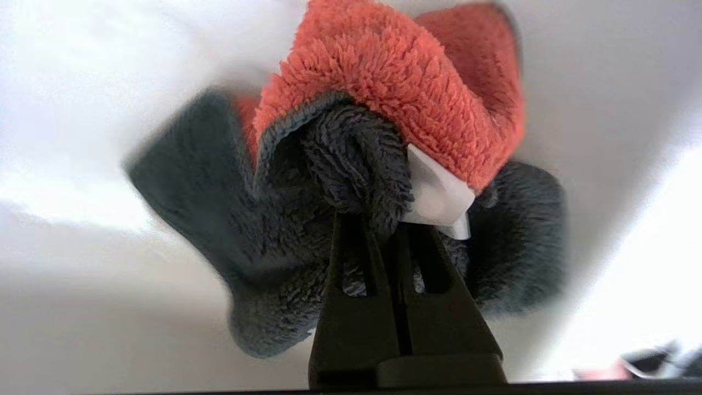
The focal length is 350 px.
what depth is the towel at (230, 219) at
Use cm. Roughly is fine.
That's 16 centimetres.
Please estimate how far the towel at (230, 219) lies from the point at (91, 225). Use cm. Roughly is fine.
It's about 8 centimetres.
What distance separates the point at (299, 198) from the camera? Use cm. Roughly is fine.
Its depth is about 14 centimetres.
